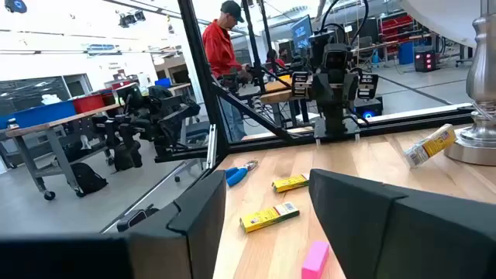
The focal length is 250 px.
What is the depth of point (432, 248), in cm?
4.7
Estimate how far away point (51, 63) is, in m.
4.504
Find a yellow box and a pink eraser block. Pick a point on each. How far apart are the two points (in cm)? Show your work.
Yellow box: pixel (273, 215), depth ≈ 42.6 cm
Pink eraser block: pixel (314, 262), depth ≈ 31.0 cm
Offset in the image plane ≈ 4.5 cm
Depth offset = 42.6 − 31.0 = 11.6 cm
Distance = √(offset in the image plane² + depth offset²) = √(4.5² + 11.6²) = 12.4 cm
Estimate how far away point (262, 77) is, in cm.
220.8
